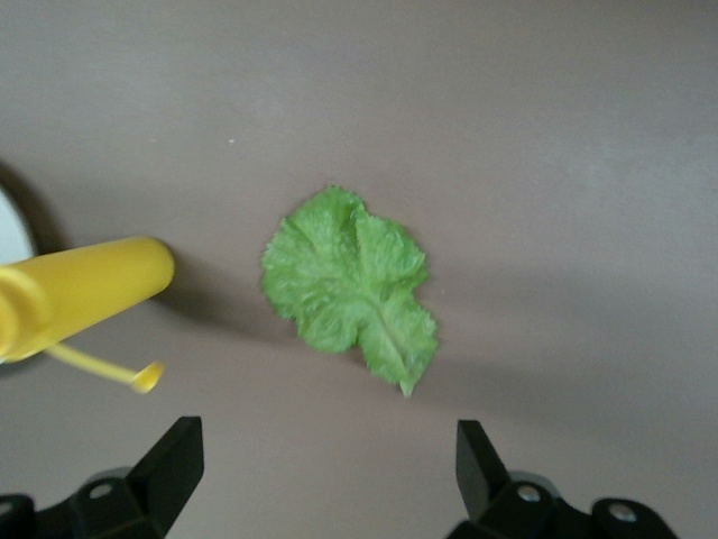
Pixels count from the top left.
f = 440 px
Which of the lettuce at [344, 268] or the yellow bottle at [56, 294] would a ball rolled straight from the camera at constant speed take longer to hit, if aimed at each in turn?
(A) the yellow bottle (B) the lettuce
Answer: (B)
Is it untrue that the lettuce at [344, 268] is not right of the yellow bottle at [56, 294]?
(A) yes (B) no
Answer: (A)
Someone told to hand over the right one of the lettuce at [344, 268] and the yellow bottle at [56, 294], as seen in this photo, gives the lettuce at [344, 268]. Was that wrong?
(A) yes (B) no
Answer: (B)
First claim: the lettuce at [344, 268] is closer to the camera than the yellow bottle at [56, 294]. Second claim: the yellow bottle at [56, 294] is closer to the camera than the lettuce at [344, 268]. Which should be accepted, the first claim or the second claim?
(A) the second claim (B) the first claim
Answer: (A)
